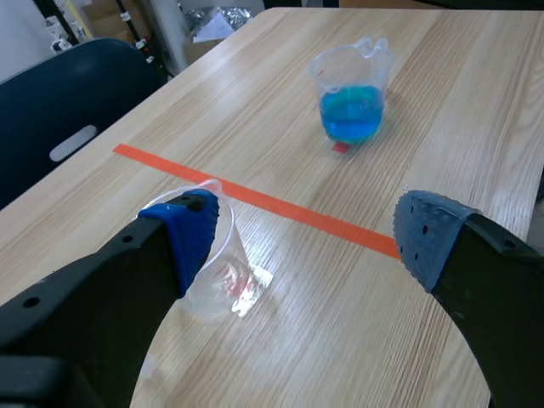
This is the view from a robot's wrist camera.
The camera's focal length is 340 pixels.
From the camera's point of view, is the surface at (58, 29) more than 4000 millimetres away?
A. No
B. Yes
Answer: A
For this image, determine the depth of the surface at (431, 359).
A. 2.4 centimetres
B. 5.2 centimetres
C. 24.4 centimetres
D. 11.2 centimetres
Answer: C
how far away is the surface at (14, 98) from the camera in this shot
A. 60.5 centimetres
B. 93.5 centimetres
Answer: A
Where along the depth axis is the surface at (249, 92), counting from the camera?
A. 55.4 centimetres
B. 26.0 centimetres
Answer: A
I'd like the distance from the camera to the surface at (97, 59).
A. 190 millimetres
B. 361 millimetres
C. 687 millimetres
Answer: C
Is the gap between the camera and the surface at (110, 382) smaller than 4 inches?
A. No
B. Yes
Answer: B
